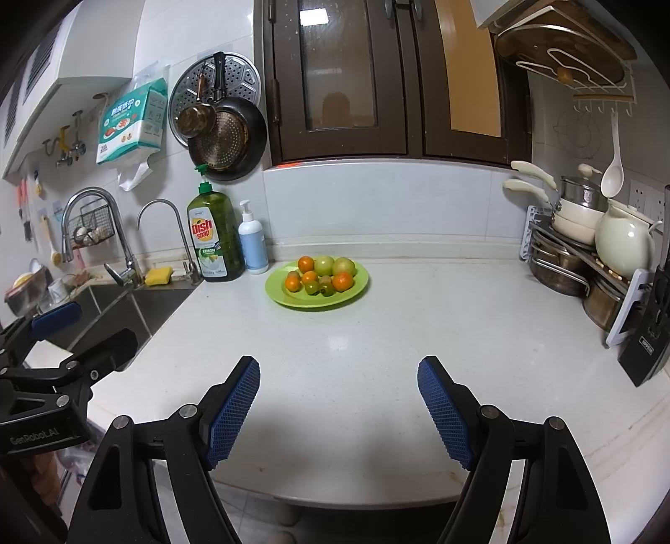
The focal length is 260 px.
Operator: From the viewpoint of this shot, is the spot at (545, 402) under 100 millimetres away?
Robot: No.
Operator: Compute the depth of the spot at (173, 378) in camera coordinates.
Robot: 13.2 inches.
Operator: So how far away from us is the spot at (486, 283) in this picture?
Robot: 20.9 inches.
